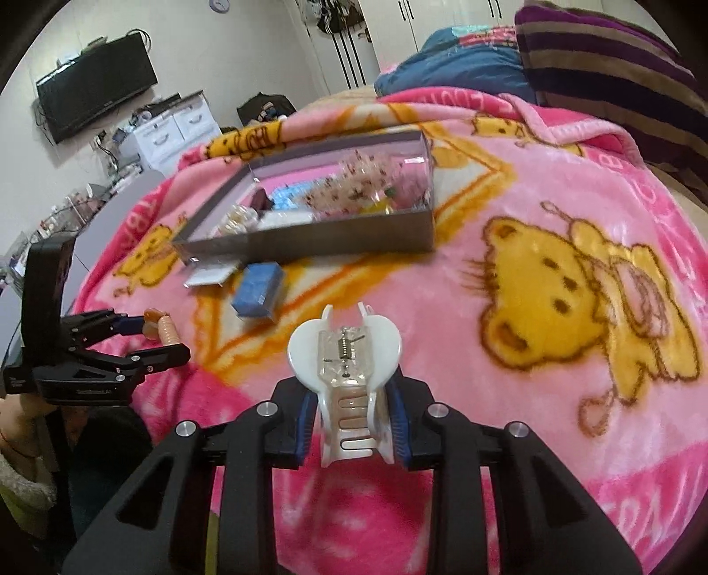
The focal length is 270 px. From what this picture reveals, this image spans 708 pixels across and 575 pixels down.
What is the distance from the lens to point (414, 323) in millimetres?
172

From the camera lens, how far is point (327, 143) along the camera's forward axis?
37.7 cm

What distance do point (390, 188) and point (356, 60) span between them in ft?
10.719

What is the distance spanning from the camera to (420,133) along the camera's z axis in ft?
1.097

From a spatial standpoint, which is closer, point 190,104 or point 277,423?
point 277,423

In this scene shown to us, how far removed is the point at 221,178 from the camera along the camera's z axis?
0.504m

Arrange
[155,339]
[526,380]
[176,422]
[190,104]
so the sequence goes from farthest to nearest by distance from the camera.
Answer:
[190,104] > [155,339] > [176,422] > [526,380]

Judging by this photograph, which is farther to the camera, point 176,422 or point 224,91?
point 224,91

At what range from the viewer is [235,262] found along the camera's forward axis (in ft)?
0.842

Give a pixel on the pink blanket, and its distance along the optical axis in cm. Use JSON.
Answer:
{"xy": [509, 283], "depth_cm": 17.1}

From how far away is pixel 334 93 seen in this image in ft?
8.935

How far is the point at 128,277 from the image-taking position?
34.3 cm

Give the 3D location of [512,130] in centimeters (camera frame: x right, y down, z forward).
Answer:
(27.6, -27.8, 34.7)

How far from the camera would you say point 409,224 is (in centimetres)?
20.2

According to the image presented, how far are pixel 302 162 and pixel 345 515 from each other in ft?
1.471

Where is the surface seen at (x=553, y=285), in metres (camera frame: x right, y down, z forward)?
(0.144, -0.005, 0.156)

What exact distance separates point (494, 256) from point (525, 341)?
0.081 metres

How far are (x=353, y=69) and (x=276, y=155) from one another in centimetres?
309.7
